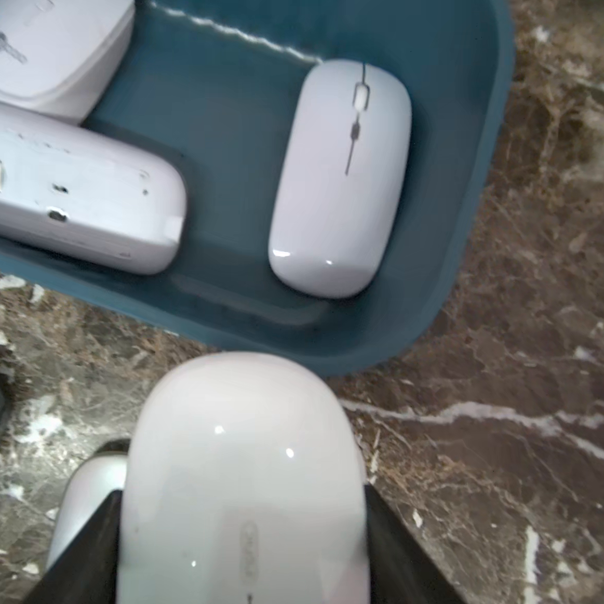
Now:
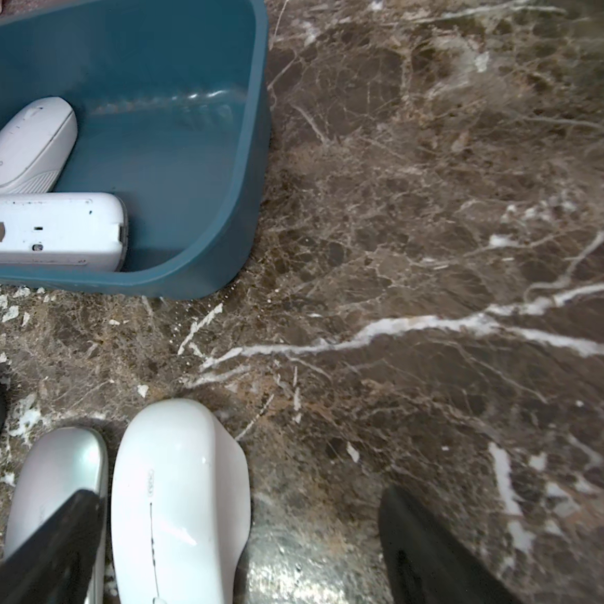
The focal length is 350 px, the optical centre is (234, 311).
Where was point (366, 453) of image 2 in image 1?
[429, 520]
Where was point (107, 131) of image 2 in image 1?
[175, 52]
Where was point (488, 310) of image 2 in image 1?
[557, 415]
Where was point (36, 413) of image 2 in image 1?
[56, 421]
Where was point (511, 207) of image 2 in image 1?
[600, 325]
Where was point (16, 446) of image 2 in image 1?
[26, 456]
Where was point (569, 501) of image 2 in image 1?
[571, 577]
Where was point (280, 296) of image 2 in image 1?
hidden
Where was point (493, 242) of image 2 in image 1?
[577, 353]
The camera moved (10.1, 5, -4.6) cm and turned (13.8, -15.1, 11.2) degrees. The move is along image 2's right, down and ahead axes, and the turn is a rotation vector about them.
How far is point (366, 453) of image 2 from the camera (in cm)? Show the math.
Same point in image 1: (429, 520)
Lens distortion: small, but non-square pixels can throw off triangulation
Depth ~ 16.7 cm
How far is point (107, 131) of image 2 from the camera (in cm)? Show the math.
Same point in image 1: (175, 52)
Lens distortion: small, but non-square pixels can throw off triangulation
Depth ~ 26.7 cm
